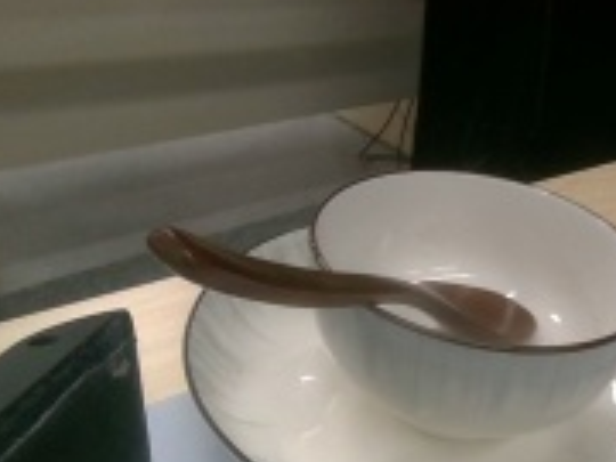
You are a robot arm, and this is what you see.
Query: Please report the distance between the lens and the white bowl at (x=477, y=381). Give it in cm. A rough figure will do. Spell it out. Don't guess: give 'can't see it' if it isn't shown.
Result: Twenty centimetres
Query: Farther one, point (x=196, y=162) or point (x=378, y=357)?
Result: Point (x=196, y=162)
